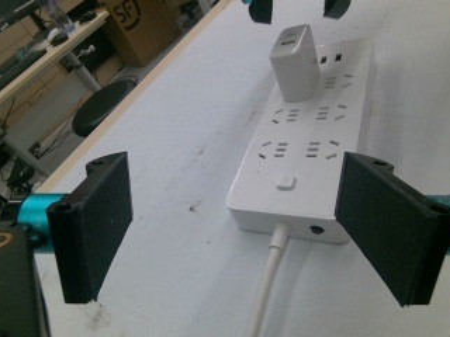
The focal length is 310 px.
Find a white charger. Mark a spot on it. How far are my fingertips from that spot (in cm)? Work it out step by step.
Where the fingertips would meet: at (232, 188), depth ≈ 11.4 cm
White charger: at (293, 56), depth ≈ 24.6 cm
Ahead = object depth - fingertip depth = 24.6 - 11.4 = 13.2 cm
Right of the fingertips ≈ 6.0 cm
Down from the fingertips ≈ -9.8 cm
Distance = √(ahead² + right² + down²) = √(13.2² + 6.0² + (-9.8)²) = 17.5 cm
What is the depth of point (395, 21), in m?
0.347
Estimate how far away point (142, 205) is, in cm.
31.9
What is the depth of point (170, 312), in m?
0.224
